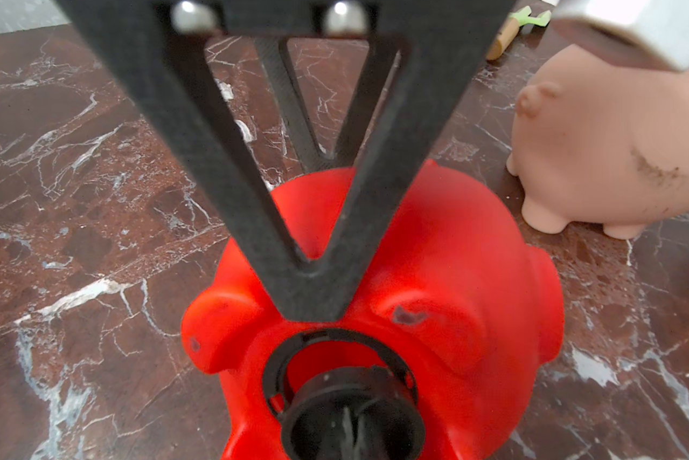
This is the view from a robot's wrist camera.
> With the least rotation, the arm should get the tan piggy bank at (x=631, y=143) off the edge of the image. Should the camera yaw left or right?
left
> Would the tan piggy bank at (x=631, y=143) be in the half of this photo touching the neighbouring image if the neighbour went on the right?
yes
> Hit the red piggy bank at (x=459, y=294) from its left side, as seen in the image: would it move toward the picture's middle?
no
